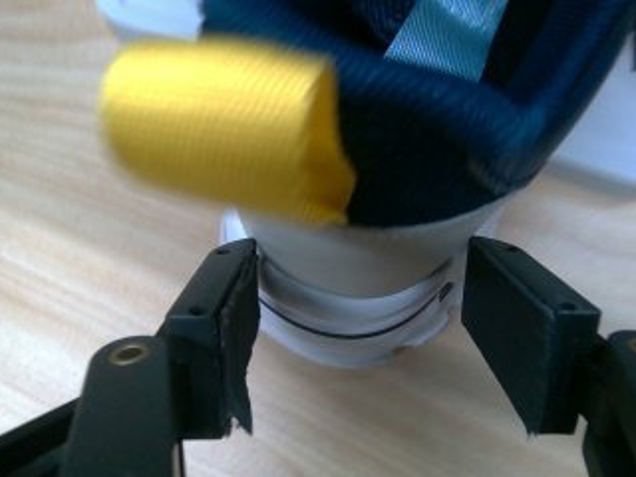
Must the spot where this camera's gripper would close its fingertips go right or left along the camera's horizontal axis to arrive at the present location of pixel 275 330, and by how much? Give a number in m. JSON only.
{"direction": "left", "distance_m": 0.024}

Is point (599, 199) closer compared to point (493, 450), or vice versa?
point (493, 450)

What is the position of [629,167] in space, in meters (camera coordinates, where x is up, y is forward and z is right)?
(0.024, 0.143, 0.105)

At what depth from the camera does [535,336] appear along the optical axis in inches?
2.79

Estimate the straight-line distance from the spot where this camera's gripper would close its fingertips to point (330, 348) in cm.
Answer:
3.2

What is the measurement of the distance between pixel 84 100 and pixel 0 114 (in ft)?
0.11

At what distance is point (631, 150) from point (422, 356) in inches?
4.03

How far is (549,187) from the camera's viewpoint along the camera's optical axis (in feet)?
0.50

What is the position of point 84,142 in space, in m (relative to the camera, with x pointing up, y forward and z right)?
(0.038, 0.173, -0.093)

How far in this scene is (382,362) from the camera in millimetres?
139

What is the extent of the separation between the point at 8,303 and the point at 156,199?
0.203 ft

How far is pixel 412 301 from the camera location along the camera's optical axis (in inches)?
4.05

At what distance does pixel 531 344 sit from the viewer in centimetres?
7.2

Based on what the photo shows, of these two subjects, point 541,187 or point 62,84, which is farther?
point 62,84

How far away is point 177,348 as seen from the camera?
6.8cm

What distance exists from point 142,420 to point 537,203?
0.14 metres

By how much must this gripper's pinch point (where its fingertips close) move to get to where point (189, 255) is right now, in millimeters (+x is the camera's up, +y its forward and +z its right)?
(0, 43, -57)

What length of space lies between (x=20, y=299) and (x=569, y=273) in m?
0.19

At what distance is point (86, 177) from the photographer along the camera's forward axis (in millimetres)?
168

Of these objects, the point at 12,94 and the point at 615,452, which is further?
the point at 12,94

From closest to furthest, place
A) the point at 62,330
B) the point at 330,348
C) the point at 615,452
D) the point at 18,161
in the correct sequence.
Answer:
the point at 615,452 → the point at 330,348 → the point at 62,330 → the point at 18,161

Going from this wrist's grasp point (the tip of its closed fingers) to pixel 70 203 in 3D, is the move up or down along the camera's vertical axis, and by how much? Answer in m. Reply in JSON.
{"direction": "up", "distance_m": 0.020}

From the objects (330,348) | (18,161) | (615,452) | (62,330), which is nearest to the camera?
(615,452)

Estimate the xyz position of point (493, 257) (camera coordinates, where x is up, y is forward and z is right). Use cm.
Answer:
(-0.4, 8.6, 3.5)

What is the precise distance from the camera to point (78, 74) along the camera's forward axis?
18.4cm

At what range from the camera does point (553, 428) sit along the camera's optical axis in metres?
0.07

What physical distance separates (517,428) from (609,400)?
0.253 feet
